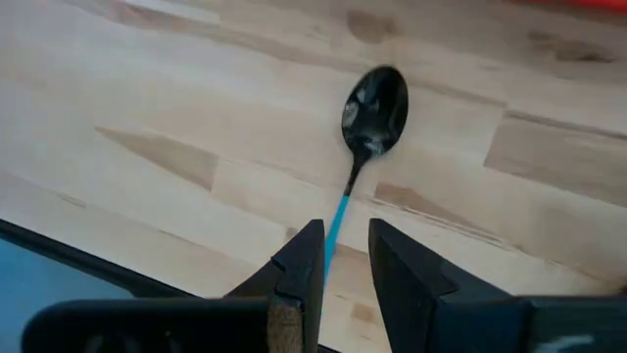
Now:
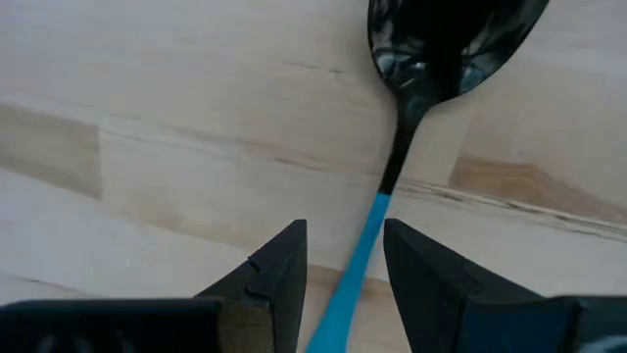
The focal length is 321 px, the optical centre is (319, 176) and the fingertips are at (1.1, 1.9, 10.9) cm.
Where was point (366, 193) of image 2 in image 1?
[337, 198]
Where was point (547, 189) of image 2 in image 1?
[420, 202]
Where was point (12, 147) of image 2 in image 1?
[176, 162]
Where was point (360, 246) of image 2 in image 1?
[334, 224]
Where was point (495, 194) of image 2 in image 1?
[396, 202]
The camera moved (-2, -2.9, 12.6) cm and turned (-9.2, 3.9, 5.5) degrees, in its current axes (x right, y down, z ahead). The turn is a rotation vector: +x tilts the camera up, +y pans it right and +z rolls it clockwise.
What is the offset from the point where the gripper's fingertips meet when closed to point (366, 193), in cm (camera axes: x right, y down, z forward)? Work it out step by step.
Match in image 1: (337, 198)
Lens distortion: small
Corrected for the turn = (337, 198) rotated by (9.2, -3.9, -5.5) degrees = (315, 146)
Parallax in x = 315 - 366 = -51 px
Pixels from centre = 315 - 319 = -4 px
Depth = (focal length * move right - pixels from centre * move ahead) / parallax = (321 * (-2) - (-4) * 12.6) / (-51) = (-642 - (-50.4)) / (-51) = -591.6 / (-51) = 11.6 cm
Right of the camera = (x - centre x) * depth / focal length = (366 - 319) * 11.6 / 321 = 1.7 cm
Down from the camera = (y - centre y) * depth / focal length = (193 - 176) * 11.6 / 321 = 0.6 cm
From the fingertips = (right, down, depth) - fingertips = (1.7, 0.6, 11.6) - (1.1, 1.9, 10.9) = (0.6, -1.3, 0.7) cm
Would the fingertips close on that exact spot? maybe
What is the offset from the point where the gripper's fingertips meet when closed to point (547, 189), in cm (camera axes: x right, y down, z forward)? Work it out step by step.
Match in image 1: (420, 202)
Lens distortion: small
Corrected for the turn = (420, 202) rotated by (9.2, -3.9, -5.5) degrees = (396, 142)
Parallax in x = 396 - 547 = -151 px
Pixels from centre = 396 - 319 = 77 px
Depth = (focal length * move right - pixels from centre * move ahead) / parallax = (321 * (-2) - 77 * 12.6) / (-151) = (-642 - 970.2) / (-151) = -1612.2 / (-151) = 10.7 cm
Right of the camera = (x - centre x) * depth / focal length = (547 - 319) * 10.7 / 321 = 7.6 cm
Down from the camera = (y - centre y) * depth / focal length = (189 - 176) * 10.7 / 321 = 0.4 cm
From the fingertips = (right, down, depth) - fingertips = (7.6, 0.4, 10.7) - (1.1, 1.9, 10.9) = (6.5, -1.5, -0.2) cm
Would the fingertips close on that exact spot? no
